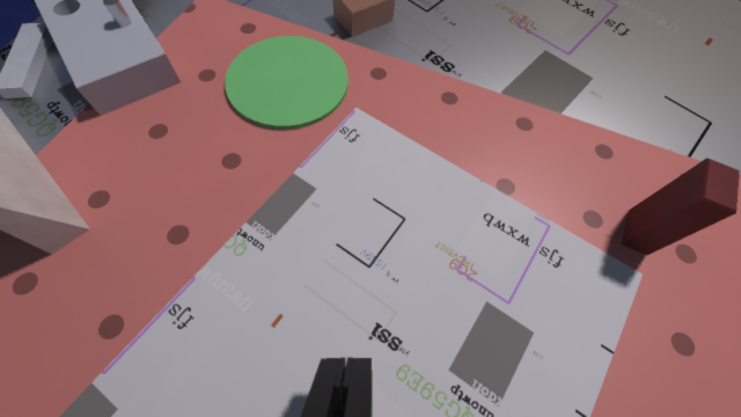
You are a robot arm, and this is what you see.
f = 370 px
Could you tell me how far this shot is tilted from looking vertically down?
approx. 27°
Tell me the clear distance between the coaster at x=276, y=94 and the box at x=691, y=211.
approx. 8in
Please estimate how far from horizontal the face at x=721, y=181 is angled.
approx. 0°
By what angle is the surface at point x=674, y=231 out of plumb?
approx. 0°
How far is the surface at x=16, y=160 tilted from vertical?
approx. 16°
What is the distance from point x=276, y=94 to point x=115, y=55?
approx. 4in
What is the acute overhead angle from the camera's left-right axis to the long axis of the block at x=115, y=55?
approx. 55°
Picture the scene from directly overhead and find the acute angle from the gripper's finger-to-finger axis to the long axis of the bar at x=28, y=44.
approx. 84°
